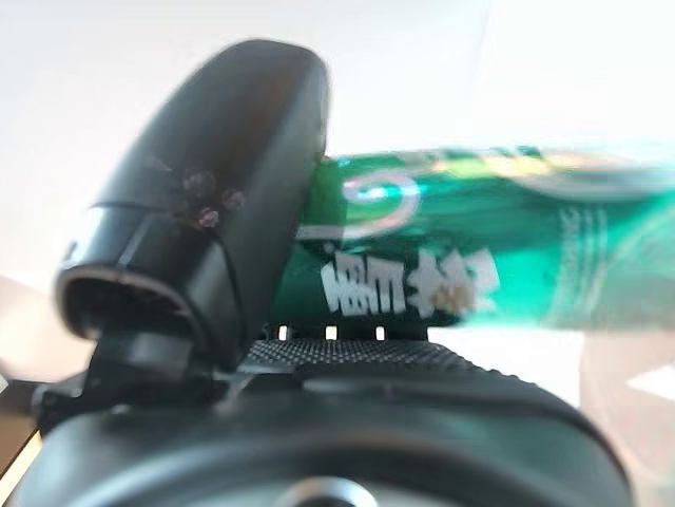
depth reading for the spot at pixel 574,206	78 mm
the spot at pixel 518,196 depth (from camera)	78 mm
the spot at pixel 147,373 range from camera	50 mm
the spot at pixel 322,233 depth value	78 mm
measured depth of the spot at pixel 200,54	286 mm
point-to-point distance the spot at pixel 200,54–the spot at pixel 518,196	304 mm
